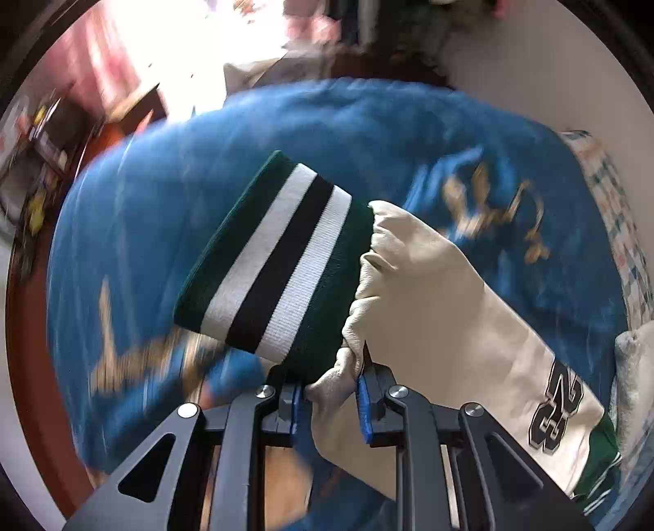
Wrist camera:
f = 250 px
The depth of the spot at pixel (271, 479) is 10.3 centimeters.
In this image, the depth of the spot at pixel (305, 292) is roughly 9.4 centimeters.
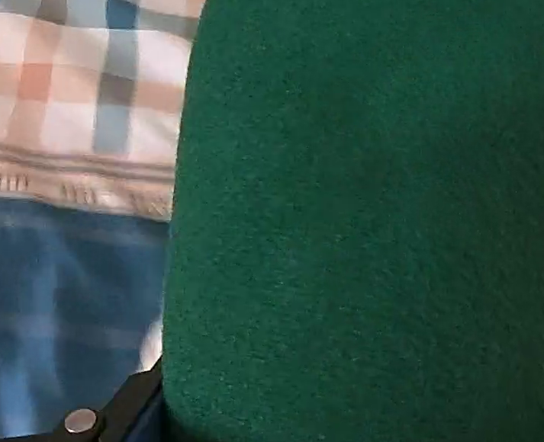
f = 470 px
The depth of the spot at pixel (254, 325) is 9.3 centimeters.
In this image, the depth of the spot at pixel (211, 408) is roughly 9.6 centimeters.
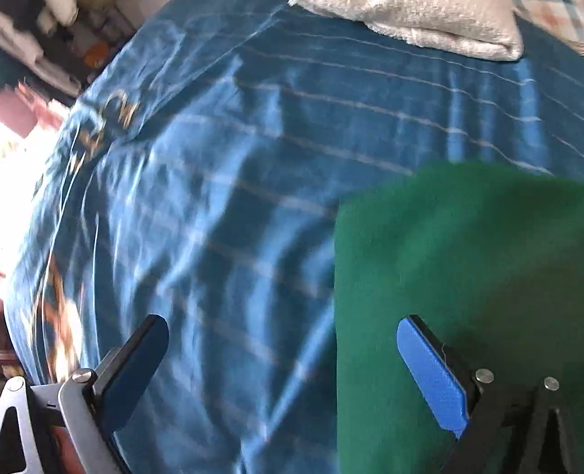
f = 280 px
The depth of the spot at pixel (218, 318) is 23.9 centimeters.
In this image, the depth of the spot at pixel (80, 336) is roughly 27.4 centimeters.
